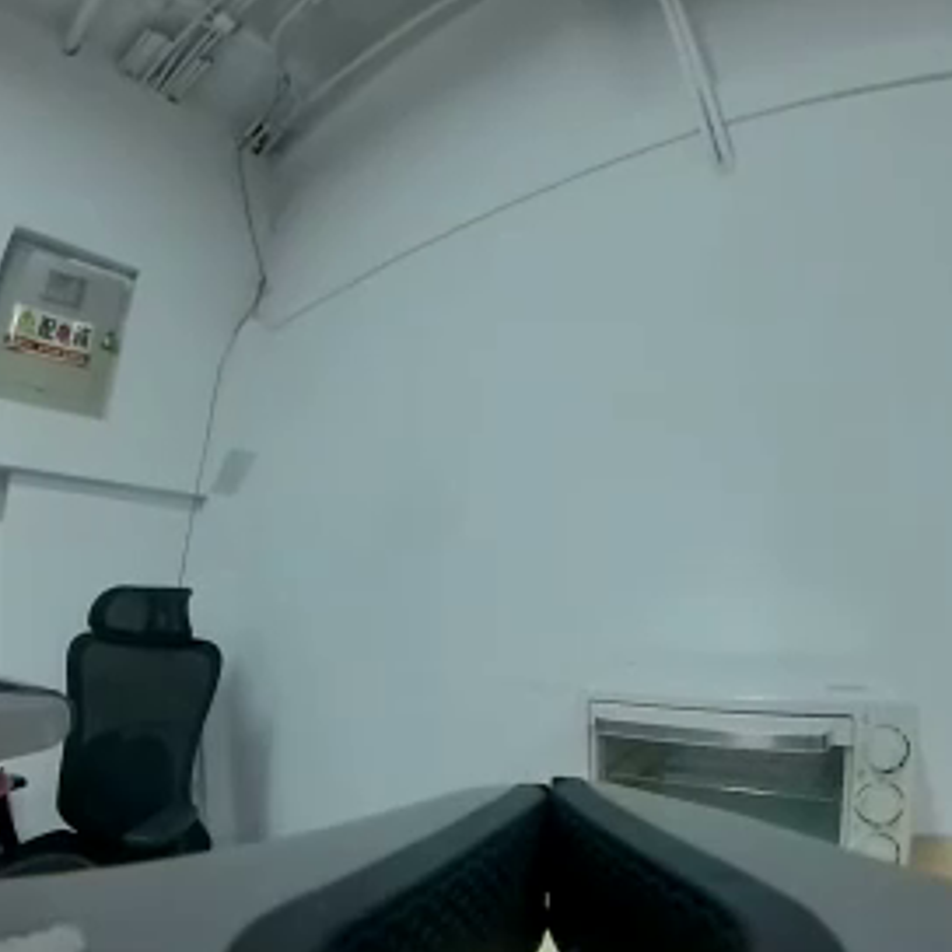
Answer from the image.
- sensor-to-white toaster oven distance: 53.6 cm
